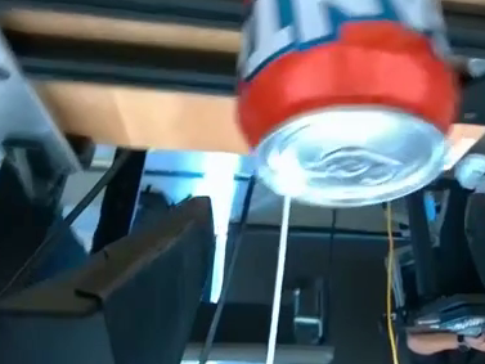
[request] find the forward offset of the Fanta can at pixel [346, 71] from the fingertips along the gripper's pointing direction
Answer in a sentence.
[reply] To be level with the Fanta can at pixel [346, 71], the gripper must still advance 8 mm.
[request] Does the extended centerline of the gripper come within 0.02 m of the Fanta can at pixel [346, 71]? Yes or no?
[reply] No
